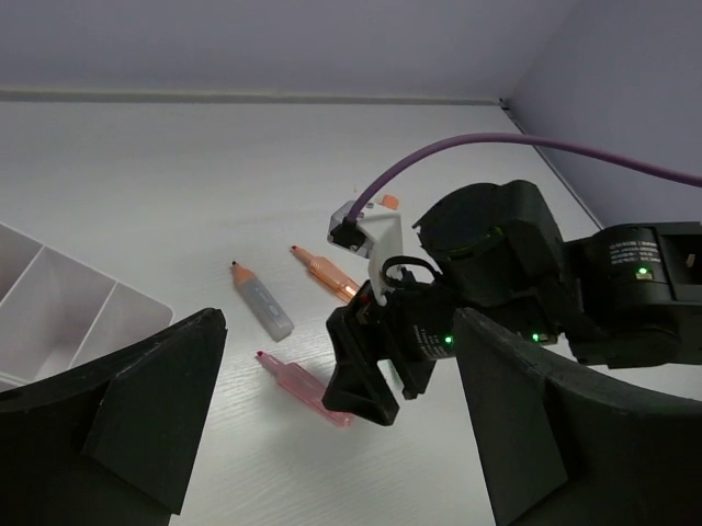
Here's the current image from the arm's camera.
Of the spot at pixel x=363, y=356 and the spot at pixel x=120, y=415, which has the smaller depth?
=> The spot at pixel x=120, y=415.
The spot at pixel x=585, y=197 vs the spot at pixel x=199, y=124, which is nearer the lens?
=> The spot at pixel x=199, y=124.
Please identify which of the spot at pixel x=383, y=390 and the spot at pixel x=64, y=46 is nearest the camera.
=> The spot at pixel x=383, y=390.
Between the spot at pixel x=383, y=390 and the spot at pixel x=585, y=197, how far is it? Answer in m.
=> About 0.729 meters.
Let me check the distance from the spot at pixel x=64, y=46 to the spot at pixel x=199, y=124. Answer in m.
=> About 0.179 meters.
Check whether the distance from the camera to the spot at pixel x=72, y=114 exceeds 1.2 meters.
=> No.
